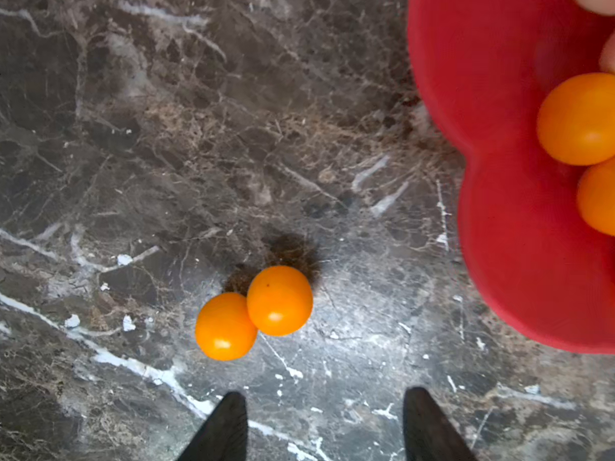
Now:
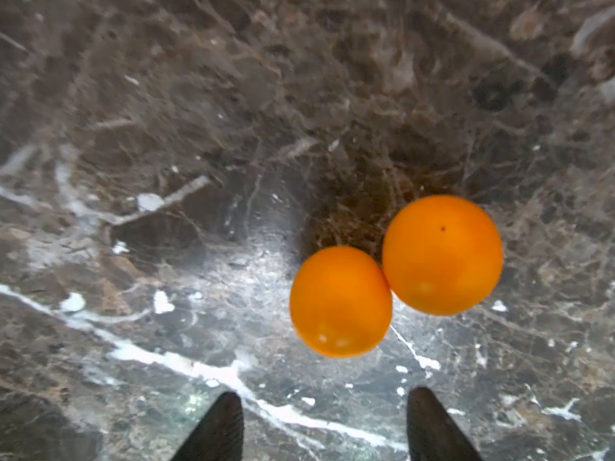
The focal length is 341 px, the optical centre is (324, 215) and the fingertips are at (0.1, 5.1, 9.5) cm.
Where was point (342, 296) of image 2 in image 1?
[231, 323]
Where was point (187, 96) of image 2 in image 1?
[148, 201]
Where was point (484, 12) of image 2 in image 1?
[304, 167]
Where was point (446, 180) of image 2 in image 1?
[294, 255]
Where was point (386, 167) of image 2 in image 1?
[259, 246]
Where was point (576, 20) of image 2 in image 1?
[352, 174]
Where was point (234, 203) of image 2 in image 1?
[173, 263]
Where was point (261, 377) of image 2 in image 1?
[189, 379]
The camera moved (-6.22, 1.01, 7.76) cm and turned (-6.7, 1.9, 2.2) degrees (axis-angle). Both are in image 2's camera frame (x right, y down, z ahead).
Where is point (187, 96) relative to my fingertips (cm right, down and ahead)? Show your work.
Match in image 1: (148, 201)
Lens distortion: small
Corrected for the turn = (148, 201) rotated by (6.7, -1.9, -2.2) degrees = (130, 167)
Parallax in y = 167 − 96 = 71 px
Pixels from centre = 167 − 215 = -48 px
Depth = (focal length × move down − pixels from centre × move ahead) ÷ parallax = (341 × 1.01 − (-48) × 7.76) ÷ 71 = (344.41 − (-372.48)) ÷ 71 = 716.89 ÷ 71 = 10.1 cm
Right of the camera ≈ -4.1 cm
Down from the camera ≈ -3.3 cm
From the fingertips = (right, down, depth) − fingertips = (-4.1, -3.3, 10.1) − (0.1, 5.1, 9.5) = (-4.2, -8.4, 0.6) cm
Would the fingertips close on that exact spot? no
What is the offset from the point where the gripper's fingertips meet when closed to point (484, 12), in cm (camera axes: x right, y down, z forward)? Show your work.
Match in image 1: (304, 167)
Lens distortion: small
Corrected for the turn = (304, 167) rotated by (6.7, -1.9, -2.2) degrees = (289, 126)
Parallax in x = 289 − 484 = -195 px
Pixels from centre = 289 − 324 = -35 px
Depth = (focal length × move right − pixels from centre × move ahead) ÷ parallax = (341 × (-6.22) − (-35) × 7.76) ÷ (-195) = (-2121.02 − (-271.6)) ÷ (-195) = -1849.42 ÷ (-195) = 9.5 cm
Right of the camera ≈ 4.5 cm
Down from the camera ≈ -5.3 cm
From the fingertips = (right, down, depth) − fingertips = (4.5, -5.3, 9.5) − (0.1, 5.1, 9.5) = (4.4, -10.4, 0.0) cm
Would the fingertips close on that exact spot? no
